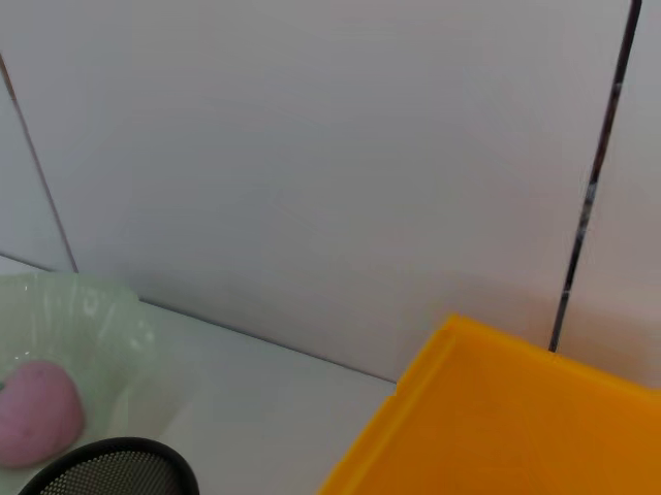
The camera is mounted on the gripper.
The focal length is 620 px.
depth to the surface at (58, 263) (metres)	0.565
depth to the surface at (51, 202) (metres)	0.518
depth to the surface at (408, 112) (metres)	0.340
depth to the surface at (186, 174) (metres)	0.435
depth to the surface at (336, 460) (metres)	0.400
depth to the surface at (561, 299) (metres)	0.366
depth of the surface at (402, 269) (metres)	0.403
